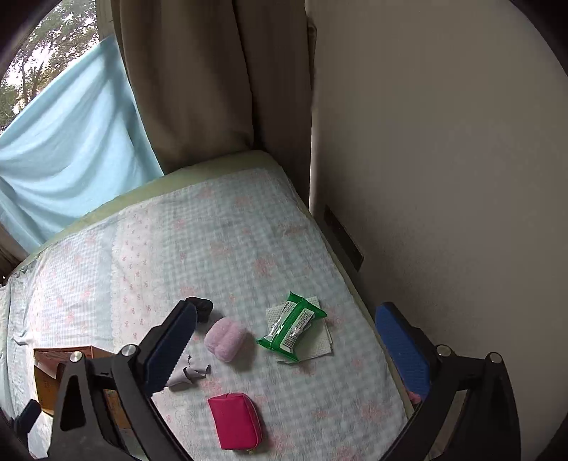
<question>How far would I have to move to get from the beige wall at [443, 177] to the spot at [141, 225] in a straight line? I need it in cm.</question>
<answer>72.2</answer>
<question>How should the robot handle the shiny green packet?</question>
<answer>Grip it gently by the sides so the packet and whatever is inside aren't crushed.</answer>
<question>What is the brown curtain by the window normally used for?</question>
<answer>It is normally used to block light and give privacy.</answer>
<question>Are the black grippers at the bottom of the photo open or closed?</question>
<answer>They are open.</answer>
